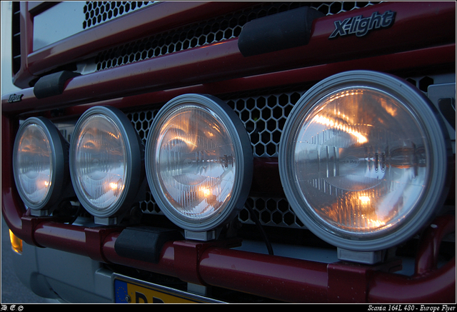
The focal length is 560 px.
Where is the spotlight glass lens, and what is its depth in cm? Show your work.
Position in the image: (363, 160)
Edge pixels: (353, 71), (373, 249)
Size in the image = √((373 - 353)² + (249 - 71)²) = 179 px
Actual size ≈ 22.5 cm
Distance = focal length · actual size / size in the image = 560 · 22.5 / 179 = 70.4 cm
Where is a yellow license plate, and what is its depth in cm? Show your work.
Position in the image: (151, 293)
Edge pixels: (114, 288), (220, 302)
Size in the image = √((220 - 114)² + (302 - 288)²) = 107 px
Actual size ≈ 18.7 cm
Distance = focal length · actual size / size in the image = 560 · 18.7 / 107 = 97.9 cm
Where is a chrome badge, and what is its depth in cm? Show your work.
Position in the image: (363, 24)
Edge pixels: (328, 37), (394, 17)
Size in the image = √((394 - 328)² + (37 - 17)²) = 69 px
Actual size ≈ 8.8 cm
Distance = focal length · actual size / size in the image = 560 · 8.8 / 69 = 71.4 cm
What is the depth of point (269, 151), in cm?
93.5
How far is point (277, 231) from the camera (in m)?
0.95
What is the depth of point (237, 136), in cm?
79.2
